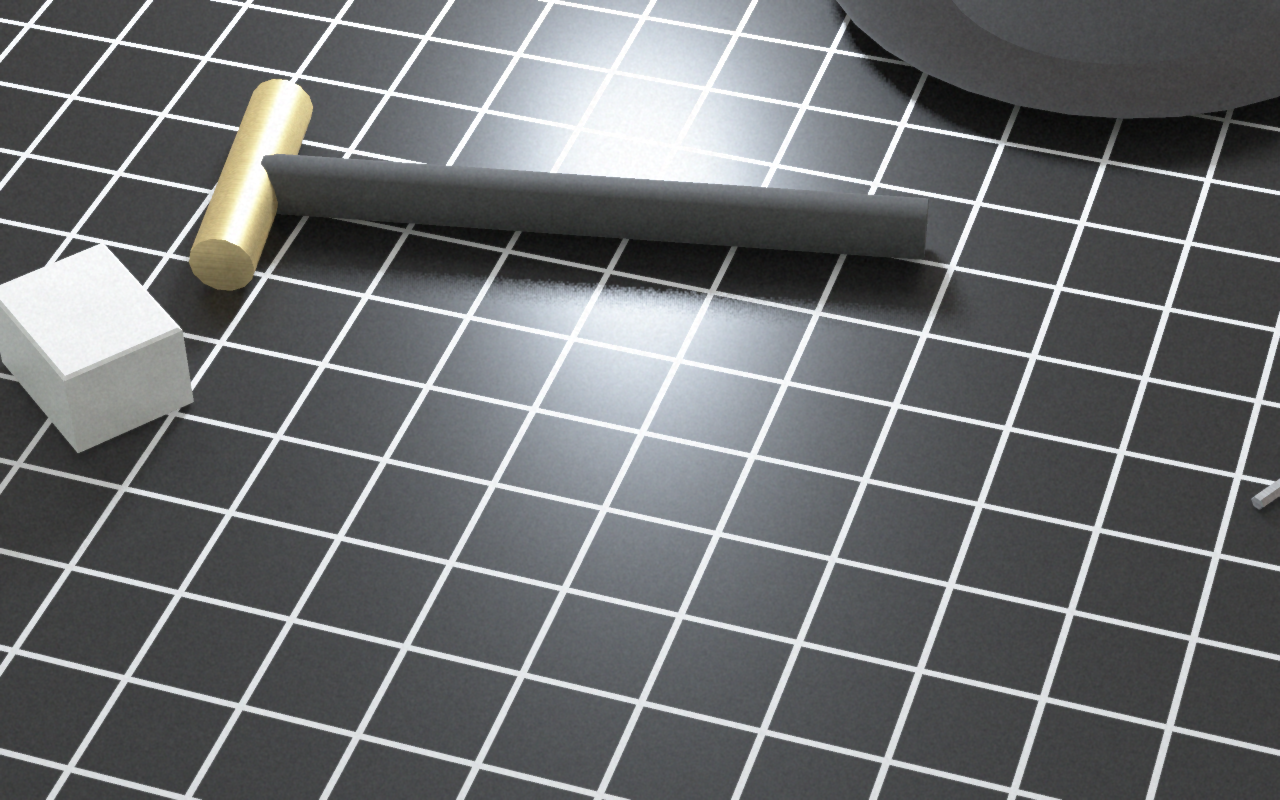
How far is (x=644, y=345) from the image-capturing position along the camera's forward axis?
1.18 m

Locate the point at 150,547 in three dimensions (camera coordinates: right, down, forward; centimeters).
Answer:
(-18.1, 5.4, 110.2)

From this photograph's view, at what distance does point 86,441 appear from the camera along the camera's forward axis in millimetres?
1139

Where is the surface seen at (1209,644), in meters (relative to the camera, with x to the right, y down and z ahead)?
(0.201, 0.086, 1.056)

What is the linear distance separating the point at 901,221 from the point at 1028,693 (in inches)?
9.44

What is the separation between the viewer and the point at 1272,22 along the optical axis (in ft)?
4.36

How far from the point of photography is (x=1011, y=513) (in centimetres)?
110.8

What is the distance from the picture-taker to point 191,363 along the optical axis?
3.870ft

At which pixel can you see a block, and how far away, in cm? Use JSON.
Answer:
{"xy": [92, 347], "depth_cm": 112.8}

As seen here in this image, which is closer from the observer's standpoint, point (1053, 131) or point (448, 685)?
point (448, 685)

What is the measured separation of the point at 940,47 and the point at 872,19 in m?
0.04

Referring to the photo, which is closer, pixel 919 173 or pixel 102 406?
pixel 102 406

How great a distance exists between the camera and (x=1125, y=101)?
1276mm

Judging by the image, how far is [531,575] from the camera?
1.09 m

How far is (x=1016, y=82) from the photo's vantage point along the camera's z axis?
1.29 meters

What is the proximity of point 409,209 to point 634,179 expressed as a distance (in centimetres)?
9.3

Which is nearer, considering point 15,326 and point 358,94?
point 15,326

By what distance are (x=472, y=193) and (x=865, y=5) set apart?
222 mm
